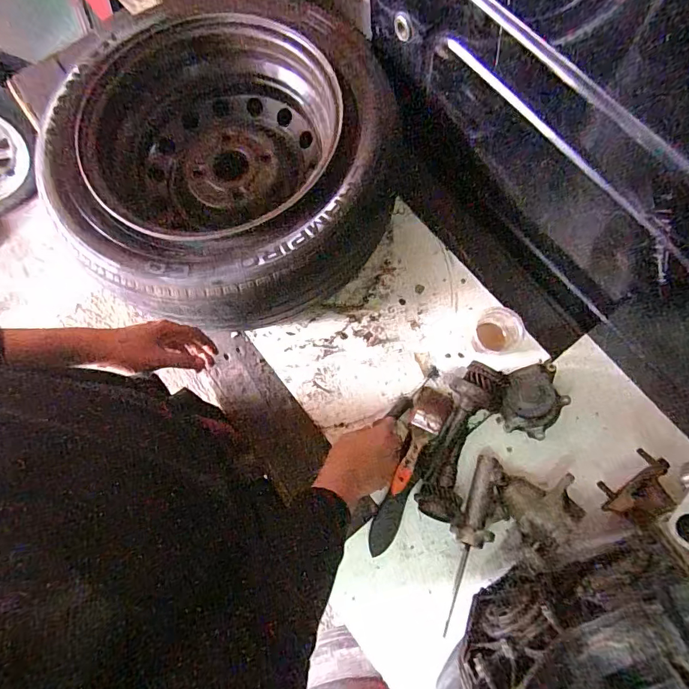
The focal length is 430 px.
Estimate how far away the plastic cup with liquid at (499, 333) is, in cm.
67.0
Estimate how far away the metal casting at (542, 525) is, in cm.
59.0
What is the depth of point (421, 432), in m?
0.623
